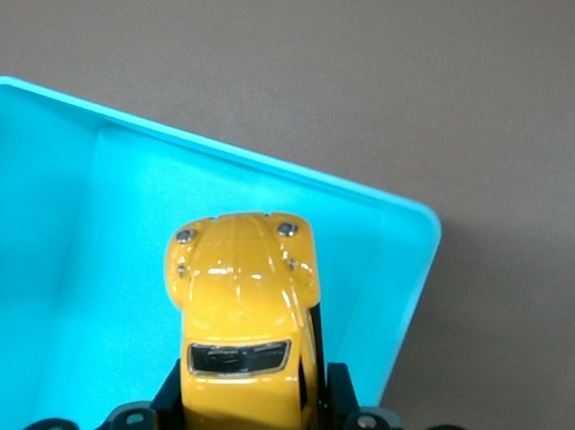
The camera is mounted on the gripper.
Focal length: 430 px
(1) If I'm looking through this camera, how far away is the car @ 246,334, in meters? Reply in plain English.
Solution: The distance from the camera to the car @ 246,334 is 0.120 m.
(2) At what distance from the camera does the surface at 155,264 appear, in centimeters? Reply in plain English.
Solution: In camera coordinates, the surface at 155,264 has a depth of 32.5 cm.
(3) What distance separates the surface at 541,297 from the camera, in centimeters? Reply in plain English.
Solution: The surface at 541,297 lies at roughly 30.3 cm from the camera.
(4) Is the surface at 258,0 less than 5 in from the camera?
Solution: no
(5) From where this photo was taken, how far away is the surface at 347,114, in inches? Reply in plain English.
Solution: Relative to the camera, the surface at 347,114 sits at a depth of 11.9 in.
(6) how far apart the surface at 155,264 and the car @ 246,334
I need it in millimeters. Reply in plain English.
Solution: The Euclidean distance from the surface at 155,264 to the car @ 246,334 measures 223 mm.
